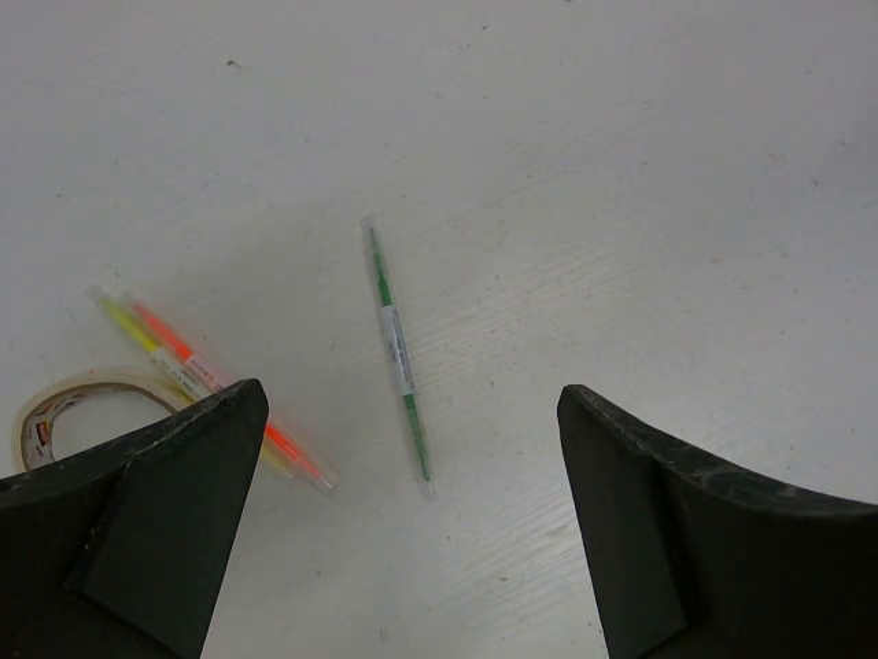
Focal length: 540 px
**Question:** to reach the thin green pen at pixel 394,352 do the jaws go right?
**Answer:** no

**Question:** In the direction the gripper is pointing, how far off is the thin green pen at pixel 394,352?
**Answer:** 3.7 in

